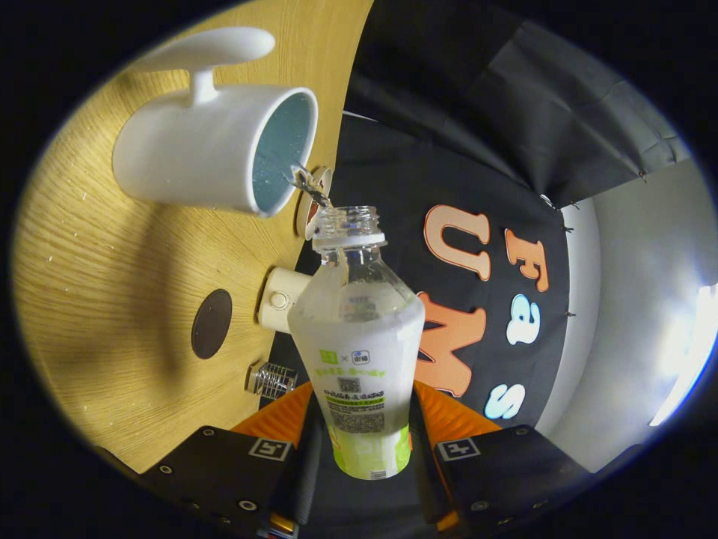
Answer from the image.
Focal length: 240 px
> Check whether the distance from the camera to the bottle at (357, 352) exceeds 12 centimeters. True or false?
false
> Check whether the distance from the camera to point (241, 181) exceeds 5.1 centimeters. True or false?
true
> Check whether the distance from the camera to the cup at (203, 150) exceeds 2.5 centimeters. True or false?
true
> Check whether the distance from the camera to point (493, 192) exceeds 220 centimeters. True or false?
false
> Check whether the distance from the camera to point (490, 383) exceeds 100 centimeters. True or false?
false
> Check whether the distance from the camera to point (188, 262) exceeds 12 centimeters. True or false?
true
